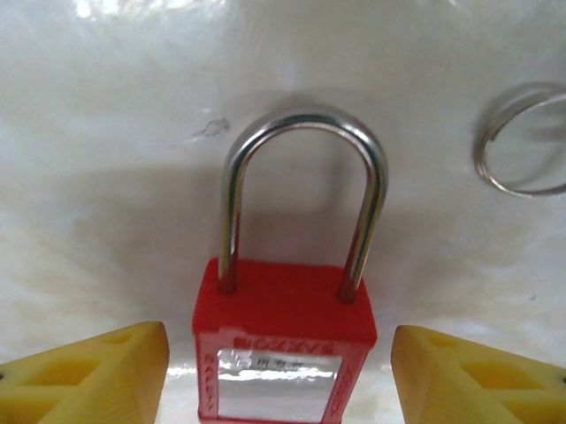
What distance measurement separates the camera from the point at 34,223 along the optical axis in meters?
0.08

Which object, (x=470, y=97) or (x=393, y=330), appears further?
(x=393, y=330)

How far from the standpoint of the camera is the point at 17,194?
0.252 ft

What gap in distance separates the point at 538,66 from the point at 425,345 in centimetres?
5.9

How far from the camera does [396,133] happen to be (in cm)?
6.8

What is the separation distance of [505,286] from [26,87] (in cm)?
11.8

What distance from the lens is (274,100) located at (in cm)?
6.4

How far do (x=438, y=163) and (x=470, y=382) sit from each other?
42 mm

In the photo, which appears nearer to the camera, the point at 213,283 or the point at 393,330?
the point at 213,283

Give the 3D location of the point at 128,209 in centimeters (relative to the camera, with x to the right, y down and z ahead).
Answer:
(-3.4, -0.1, 7.9)

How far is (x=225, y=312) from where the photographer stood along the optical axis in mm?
73

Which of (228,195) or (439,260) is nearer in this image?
(228,195)

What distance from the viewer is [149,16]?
0.187 ft

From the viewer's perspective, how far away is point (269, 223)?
8.0 cm

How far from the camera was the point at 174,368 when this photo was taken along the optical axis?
114 mm

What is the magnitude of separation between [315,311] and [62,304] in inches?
2.85

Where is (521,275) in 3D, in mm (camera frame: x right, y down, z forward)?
(63, 15, 88)

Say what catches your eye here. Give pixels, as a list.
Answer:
- metal ring (526,142)
